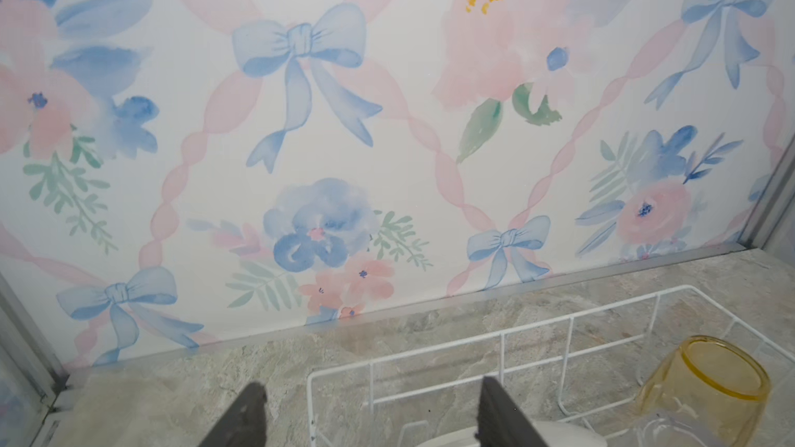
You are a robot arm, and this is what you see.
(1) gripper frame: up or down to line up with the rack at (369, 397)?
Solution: You'd move down.
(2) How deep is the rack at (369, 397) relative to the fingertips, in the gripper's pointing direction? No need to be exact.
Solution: Roughly 0.22 meters ahead of the tips.
